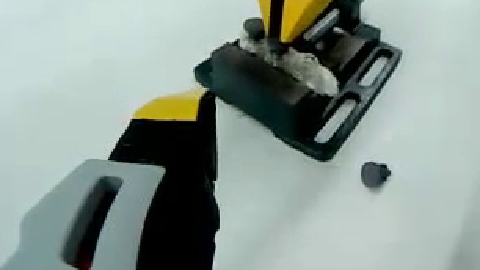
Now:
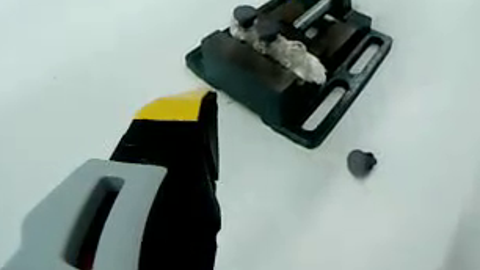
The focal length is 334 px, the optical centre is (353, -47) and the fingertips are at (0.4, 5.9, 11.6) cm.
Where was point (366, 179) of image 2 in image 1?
[380, 190]
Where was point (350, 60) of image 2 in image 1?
[360, 72]
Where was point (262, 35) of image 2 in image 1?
[273, 47]
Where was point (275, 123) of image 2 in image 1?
[287, 136]
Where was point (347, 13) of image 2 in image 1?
[356, 25]
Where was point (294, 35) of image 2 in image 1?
[305, 47]
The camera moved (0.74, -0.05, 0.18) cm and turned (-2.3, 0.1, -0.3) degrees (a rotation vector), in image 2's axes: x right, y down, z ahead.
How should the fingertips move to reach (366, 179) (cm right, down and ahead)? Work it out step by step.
In image 1: (380, 190)
Lens distortion: too large to triangulate
Estimated depth ≈ 18.6 cm
Right of the camera ≈ 0.9 cm
Down from the camera ≈ 15.2 cm
From the fingertips = (right, down, depth) - fingertips = (0.9, 15.2, 18.6) - (0.4, 5.9, 11.6) = (0.5, 9.3, 7.0) cm
Between the fingers? no
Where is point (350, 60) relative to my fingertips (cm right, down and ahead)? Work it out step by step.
In image 1: (360, 72)
Lens distortion: small
Corrected for the turn = (360, 72) rotated by (2.3, -0.1, 0.3) degrees = (359, 57)
Disparity in x = 359 - 350 = 9 px, too small to triangulate
Estimated depth ≈ 28.7 cm
Right of the camera ≈ -0.3 cm
Down from the camera ≈ 9.6 cm
From the fingertips = (right, down, depth) - fingertips = (-0.3, 9.6, 28.7) - (0.4, 5.9, 11.6) = (-0.7, 3.7, 17.1) cm
Between the fingers? no
